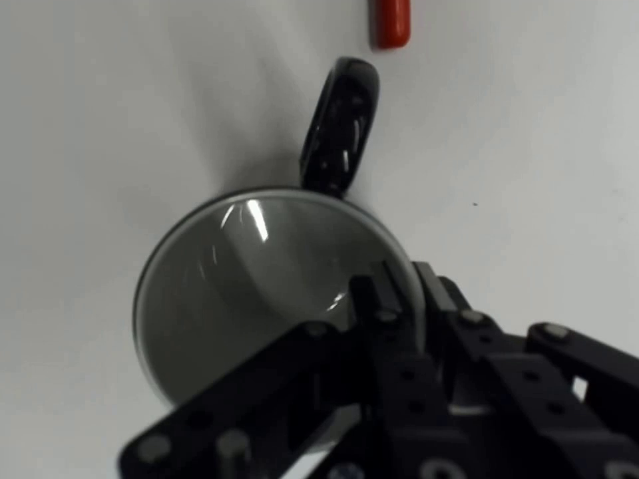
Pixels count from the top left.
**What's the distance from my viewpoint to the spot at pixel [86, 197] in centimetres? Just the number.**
27.2

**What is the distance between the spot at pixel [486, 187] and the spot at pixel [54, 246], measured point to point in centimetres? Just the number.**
24.8

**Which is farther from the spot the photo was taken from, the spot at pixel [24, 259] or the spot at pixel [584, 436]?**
spot at pixel [24, 259]

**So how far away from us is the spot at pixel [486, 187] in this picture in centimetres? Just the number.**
26.8

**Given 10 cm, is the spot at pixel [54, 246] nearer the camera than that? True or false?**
false

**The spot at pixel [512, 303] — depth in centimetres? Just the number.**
28.9

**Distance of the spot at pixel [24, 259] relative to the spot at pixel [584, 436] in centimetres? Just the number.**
29.8

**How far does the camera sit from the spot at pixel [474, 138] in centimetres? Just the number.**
26.0

